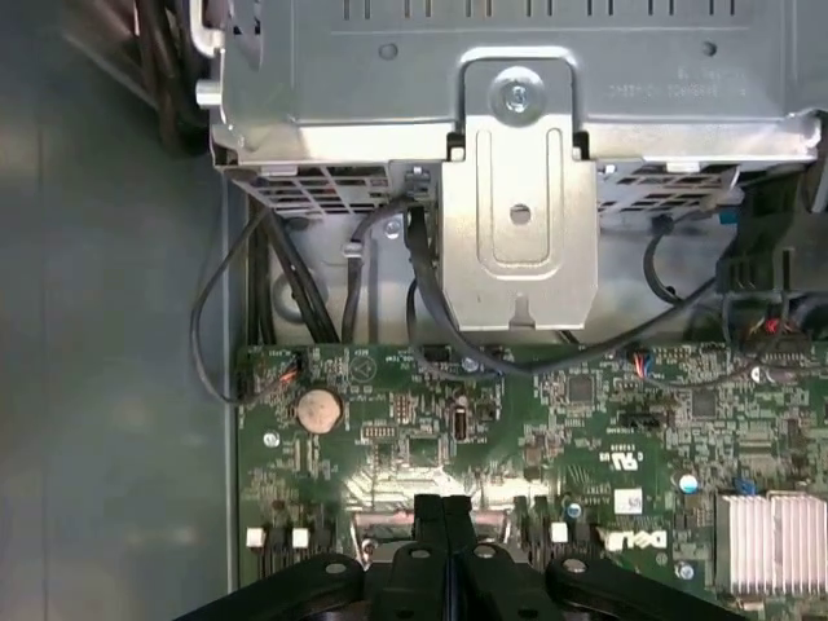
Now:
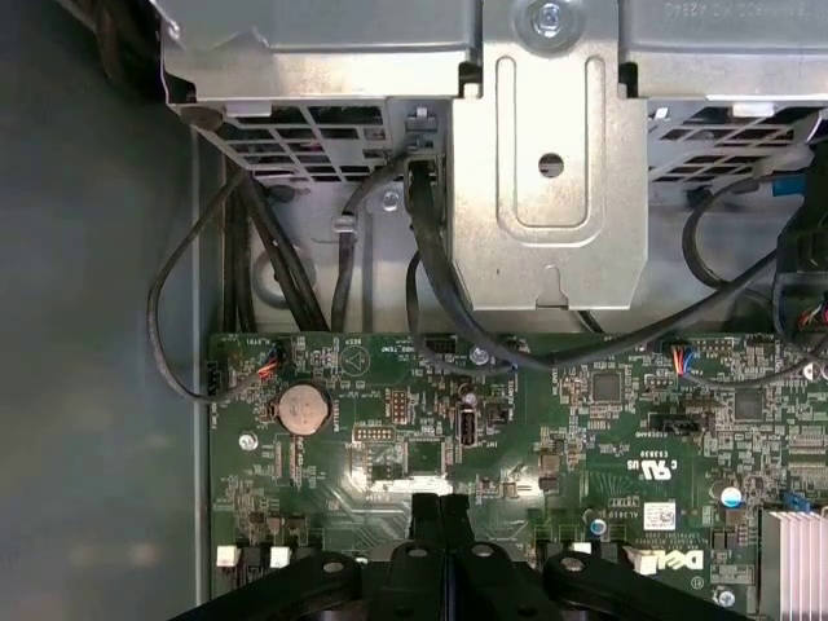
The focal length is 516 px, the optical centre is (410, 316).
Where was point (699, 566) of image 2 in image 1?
[663, 544]
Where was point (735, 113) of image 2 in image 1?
[669, 169]
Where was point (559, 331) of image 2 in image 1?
[540, 342]
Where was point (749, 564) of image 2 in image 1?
[706, 542]
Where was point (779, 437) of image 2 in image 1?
[731, 432]
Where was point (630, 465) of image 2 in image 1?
[602, 457]
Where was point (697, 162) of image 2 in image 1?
[653, 198]
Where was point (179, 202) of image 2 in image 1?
[213, 235]
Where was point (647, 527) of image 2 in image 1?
[617, 511]
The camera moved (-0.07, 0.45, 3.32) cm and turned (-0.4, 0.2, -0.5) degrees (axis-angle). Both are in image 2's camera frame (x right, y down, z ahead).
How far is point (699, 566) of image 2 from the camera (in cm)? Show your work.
In image 1: (663, 544)
Lens distortion: small
Corrected for the turn = (663, 544) rotated by (0.4, -0.2, 0.5) degrees = (658, 542)
Shift in x = 658 − 699 = -41 px
Pixels from centre = 658 − 410 = 248 px
Depth = (focal length × move right − pixels from centre × move ahead) ÷ shift = (516 × (-0.07) − 248 × 3.32) ÷ (-41) = (-36.12 − 823.36) ÷ (-41) = -859.48 ÷ (-41) = 21.0 cm
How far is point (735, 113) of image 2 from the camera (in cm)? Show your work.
In image 1: (669, 169)
Lens distortion: small
Corrected for the turn = (669, 169) rotated by (0.4, -0.2, 0.5) degrees = (669, 168)
Shift in x = 669 − 735 = -66 px
Pixels from centre = 669 − 410 = 259 px
Depth = (focal length × move right − pixels from centre × move ahead) ÷ shift = (516 × (-0.07) − 259 × 3.32) ÷ (-66) = (-36.12 − 859.88) ÷ (-66) = -896 ÷ (-66) = 13.6 cm
